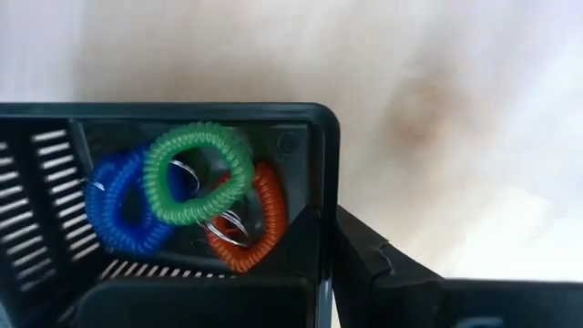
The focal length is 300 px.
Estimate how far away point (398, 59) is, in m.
0.124
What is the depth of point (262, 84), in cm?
13.6
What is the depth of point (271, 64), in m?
0.132
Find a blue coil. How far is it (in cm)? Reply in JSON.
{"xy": [138, 240], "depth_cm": 15.5}
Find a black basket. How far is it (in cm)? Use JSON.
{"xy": [57, 136], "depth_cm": 15.4}
